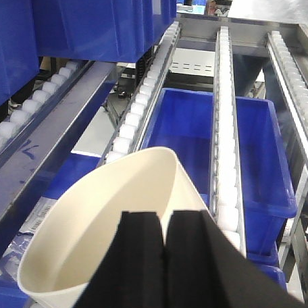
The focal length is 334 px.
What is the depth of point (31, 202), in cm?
36.7
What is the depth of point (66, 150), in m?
0.46
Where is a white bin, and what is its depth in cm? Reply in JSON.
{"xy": [110, 215], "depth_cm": 32.3}
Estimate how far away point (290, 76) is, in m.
0.72
